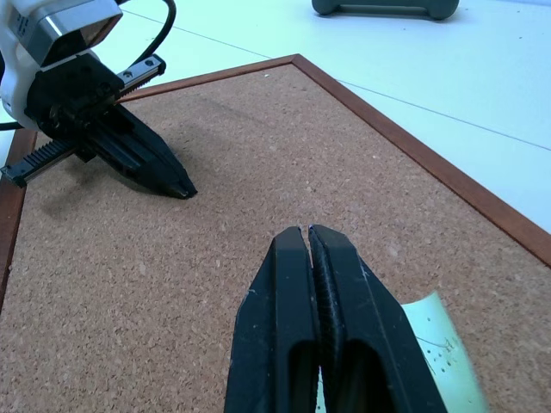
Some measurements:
Which is farther out, the point at 335,260 or the point at 112,146? the point at 112,146
Which is farther out, the point at 134,67 or the point at 331,130? the point at 331,130
Which is farther out, the point at 406,161 or the point at 353,216? the point at 406,161
Where along the depth axis is the point at 280,92, counting from the camera? No need to be exact. 32 cm
